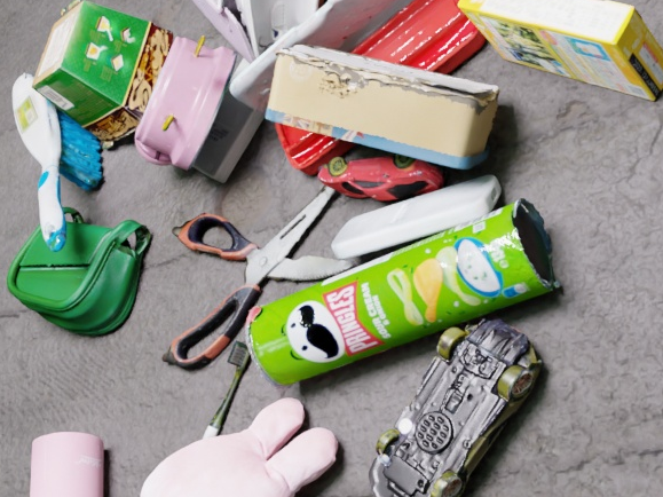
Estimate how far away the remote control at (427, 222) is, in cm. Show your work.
Opposite edges: (331, 245), (502, 191)
Real size parallel to the image plane ~ 14.0 cm
Apparent size = sqrt((502 - 331)**2 + (245 - 191)**2) = 179 px
Focal length ~ 1050 px
Depth = focal length * real size / apparent size = 1050 * 14.0 / 179 = 82.1 cm
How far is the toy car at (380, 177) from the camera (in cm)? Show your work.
Opposite edges: (318, 178), (443, 173)
Real size parallel to the image plane ~ 10.2 cm
Apparent size = sqrt((443 - 318)**2 + (178 - 173)**2) = 125 px
Depth = focal length * real size / apparent size = 1050 * 10.2 / 125 = 85.7 cm
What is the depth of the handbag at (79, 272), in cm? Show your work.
Opposite edges: (15, 255), (139, 288)
Real size parallel to the image plane ~ 12.7 cm
Apparent size = sqrt((139 - 15)**2 + (288 - 255)**2) = 128 px
Depth = focal length * real size / apparent size = 1050 * 12.7 / 128 = 104.2 cm
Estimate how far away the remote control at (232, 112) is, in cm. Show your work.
Opposite edges: (250, 64), (203, 174)
Real size parallel to the image plane ~ 11.5 cm
Apparent size = sqrt((250 - 203)**2 + (174 - 64)**2) = 120 px
Depth = focal length * real size / apparent size = 1050 * 11.5 / 120 = 100.6 cm
